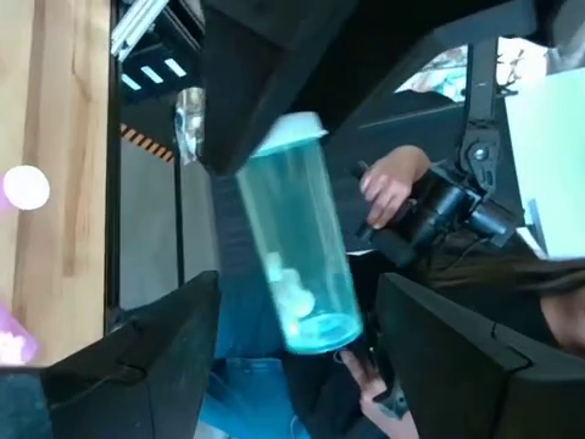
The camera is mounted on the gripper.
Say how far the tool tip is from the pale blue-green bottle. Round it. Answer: 4cm
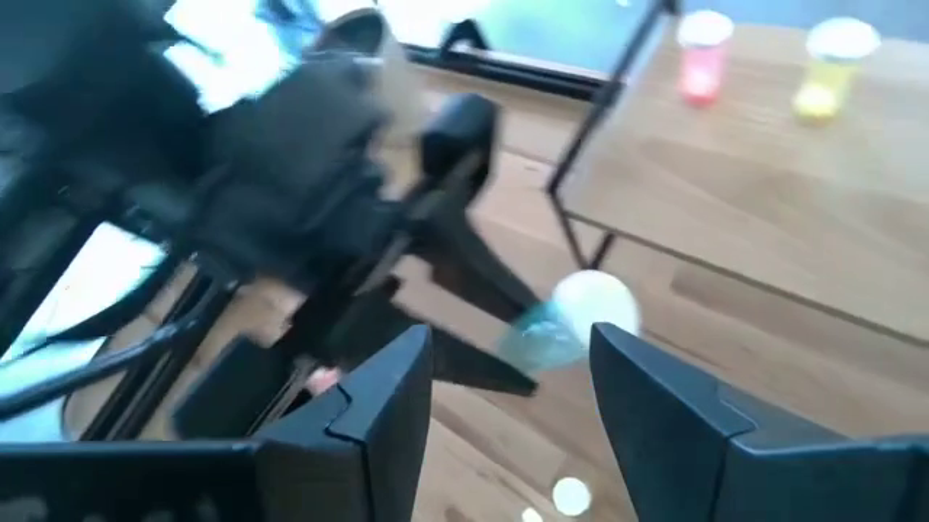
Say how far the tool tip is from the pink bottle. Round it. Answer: 29cm
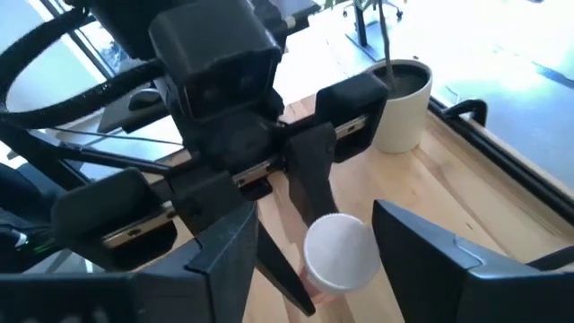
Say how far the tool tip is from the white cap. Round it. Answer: 2cm
